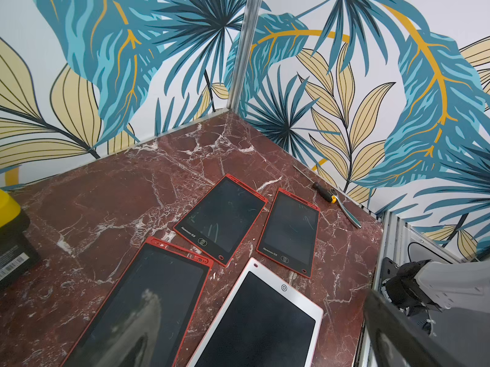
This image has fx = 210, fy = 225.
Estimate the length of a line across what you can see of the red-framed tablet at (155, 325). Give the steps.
Physical size ≈ 14.5 cm
Edges: (108, 294), (181, 343)
Size in pixels = √((181 - 108)² + (343 - 294)²) = 88 px
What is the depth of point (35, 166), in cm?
42.6
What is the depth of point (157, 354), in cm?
31.9
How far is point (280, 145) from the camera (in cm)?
87.4
